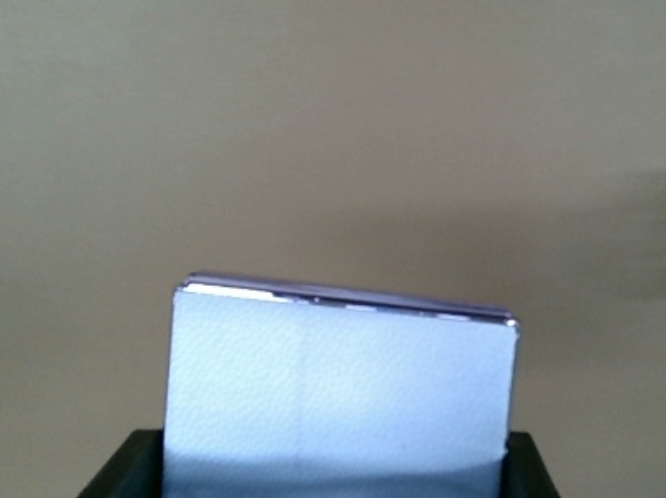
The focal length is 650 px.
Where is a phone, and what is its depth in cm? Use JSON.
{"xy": [336, 417], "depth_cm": 13.4}
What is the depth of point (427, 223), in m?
0.484
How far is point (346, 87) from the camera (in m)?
0.461
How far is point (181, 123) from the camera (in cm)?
45.2
